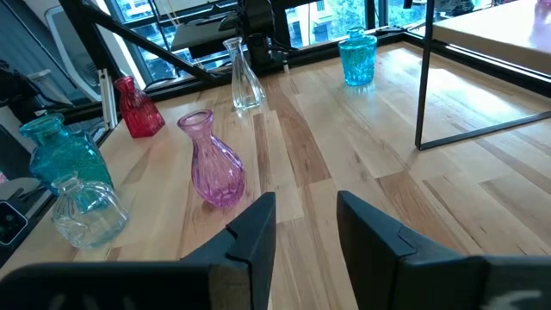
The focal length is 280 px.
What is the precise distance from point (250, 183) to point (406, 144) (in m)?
0.208

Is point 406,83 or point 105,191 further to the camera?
point 406,83

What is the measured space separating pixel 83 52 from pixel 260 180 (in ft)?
7.039

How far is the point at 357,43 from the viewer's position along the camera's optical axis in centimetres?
50.6

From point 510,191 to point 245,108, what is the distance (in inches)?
17.23

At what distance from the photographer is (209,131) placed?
290 millimetres

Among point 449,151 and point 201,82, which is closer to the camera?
point 449,151

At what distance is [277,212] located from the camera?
30.9 cm

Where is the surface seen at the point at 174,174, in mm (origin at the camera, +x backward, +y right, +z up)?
(-417, -159, -28)

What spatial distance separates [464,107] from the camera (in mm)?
402

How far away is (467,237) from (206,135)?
260 millimetres

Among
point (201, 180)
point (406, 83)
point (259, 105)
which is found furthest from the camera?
point (259, 105)

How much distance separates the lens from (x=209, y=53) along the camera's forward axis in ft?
3.393

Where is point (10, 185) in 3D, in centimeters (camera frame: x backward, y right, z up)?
(-40.0, -39.1, -4.4)

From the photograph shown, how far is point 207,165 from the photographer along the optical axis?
302 millimetres

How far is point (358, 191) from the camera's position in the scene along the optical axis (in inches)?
12.19

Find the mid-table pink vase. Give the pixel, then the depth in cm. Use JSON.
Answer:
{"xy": [213, 159], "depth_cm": 30.2}

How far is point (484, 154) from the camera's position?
31.5 cm
